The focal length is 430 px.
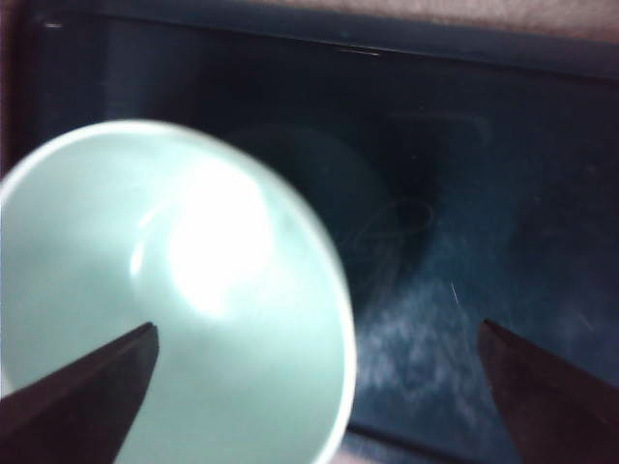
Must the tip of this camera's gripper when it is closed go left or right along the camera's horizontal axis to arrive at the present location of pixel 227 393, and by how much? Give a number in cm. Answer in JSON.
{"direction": "left", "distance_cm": 3.6}

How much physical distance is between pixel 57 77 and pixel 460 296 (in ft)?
0.599

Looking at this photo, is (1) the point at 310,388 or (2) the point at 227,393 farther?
(2) the point at 227,393

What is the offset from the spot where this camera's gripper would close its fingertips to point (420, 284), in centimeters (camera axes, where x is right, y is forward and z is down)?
(3.7, 3.7, -1.0)

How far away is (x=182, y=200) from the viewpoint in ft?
0.570

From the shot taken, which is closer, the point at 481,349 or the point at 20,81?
the point at 481,349

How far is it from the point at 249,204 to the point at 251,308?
44 mm

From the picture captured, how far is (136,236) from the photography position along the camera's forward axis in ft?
0.568

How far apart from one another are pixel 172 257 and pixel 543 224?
0.141 metres

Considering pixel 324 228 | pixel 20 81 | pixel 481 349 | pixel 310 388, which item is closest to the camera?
pixel 481 349

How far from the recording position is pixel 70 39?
17.6 centimetres

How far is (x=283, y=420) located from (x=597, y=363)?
0.354 feet

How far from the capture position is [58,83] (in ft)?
0.595

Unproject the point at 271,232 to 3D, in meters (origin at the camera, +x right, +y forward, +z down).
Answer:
(-0.018, 0.170, 0.001)

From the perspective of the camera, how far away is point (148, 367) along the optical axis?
118 millimetres

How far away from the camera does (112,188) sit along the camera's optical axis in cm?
15.1

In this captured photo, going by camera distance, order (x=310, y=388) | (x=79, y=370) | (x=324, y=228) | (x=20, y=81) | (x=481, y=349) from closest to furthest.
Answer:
(x=79, y=370) → (x=481, y=349) → (x=310, y=388) → (x=324, y=228) → (x=20, y=81)

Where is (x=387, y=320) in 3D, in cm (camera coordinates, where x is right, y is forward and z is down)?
(2.7, 16.6, 3.4)

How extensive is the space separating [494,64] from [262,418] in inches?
5.56

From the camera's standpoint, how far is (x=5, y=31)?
0.183m

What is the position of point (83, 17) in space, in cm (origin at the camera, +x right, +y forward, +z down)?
(-9.2, 17.3, -8.4)

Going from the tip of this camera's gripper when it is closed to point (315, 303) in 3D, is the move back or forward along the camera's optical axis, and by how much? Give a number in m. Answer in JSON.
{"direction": "forward", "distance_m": 0.044}

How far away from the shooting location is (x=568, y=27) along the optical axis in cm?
13.3

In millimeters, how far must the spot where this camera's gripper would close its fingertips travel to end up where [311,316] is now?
44

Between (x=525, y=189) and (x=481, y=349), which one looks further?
(x=525, y=189)

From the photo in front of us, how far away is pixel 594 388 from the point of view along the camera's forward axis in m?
0.084
